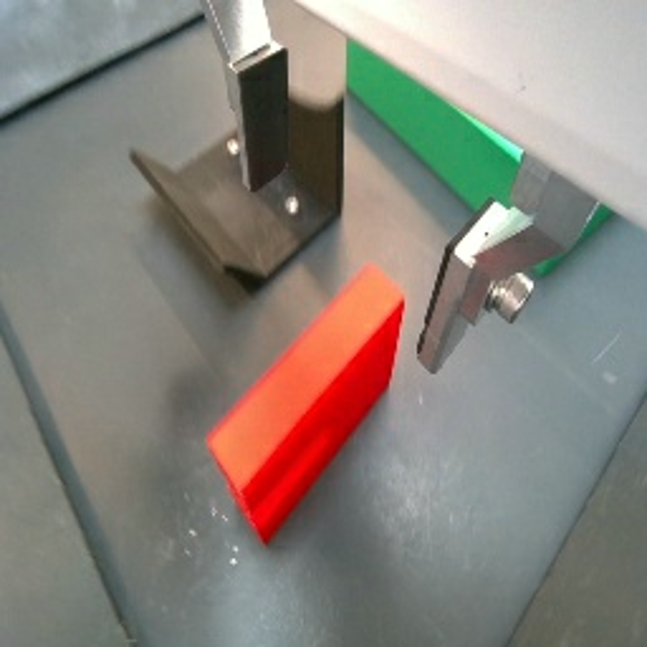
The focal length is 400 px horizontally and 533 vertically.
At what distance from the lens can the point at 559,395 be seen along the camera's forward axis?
9.22 inches

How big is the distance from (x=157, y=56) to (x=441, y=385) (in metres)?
0.392

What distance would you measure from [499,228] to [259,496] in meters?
0.120

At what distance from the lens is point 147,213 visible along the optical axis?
1.031ft

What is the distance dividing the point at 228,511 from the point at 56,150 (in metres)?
0.306

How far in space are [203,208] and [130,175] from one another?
3.38 inches

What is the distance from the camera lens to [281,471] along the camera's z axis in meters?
0.173

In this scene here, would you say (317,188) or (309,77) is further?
(309,77)

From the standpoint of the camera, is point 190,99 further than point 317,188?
Yes

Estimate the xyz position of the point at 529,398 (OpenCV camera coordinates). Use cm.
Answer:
(12.7, 3.2, 23.4)

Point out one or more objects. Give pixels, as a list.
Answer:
- dark fixture (256, 190)

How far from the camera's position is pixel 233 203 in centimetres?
30.6

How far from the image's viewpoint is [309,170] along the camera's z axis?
0.992 feet

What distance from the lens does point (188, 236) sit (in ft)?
0.990

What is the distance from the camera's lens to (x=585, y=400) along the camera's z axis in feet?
0.762

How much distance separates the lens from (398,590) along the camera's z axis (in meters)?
0.191

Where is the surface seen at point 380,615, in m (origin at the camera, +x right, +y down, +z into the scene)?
(0.031, 0.103, 0.187)

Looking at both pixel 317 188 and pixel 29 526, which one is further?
pixel 317 188
